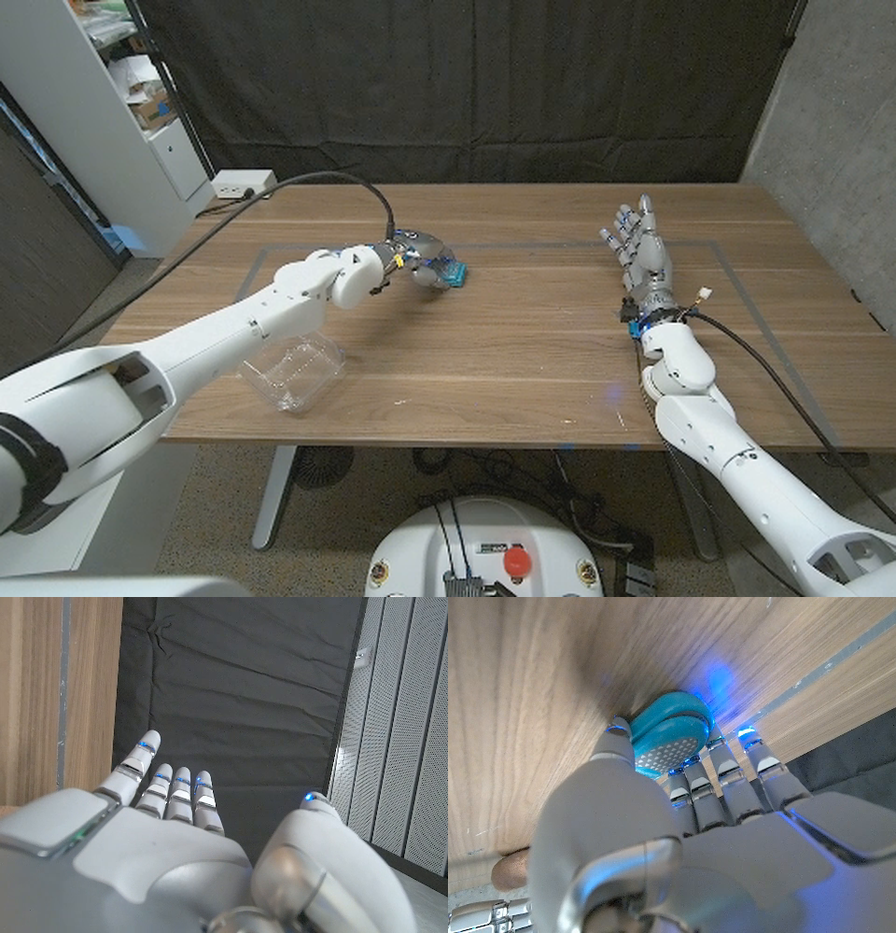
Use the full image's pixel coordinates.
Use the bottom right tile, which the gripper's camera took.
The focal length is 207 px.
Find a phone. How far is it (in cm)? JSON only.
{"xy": [667, 737], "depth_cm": 12.5}
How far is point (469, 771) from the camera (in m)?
0.149
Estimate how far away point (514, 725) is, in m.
0.124
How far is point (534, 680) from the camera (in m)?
0.103
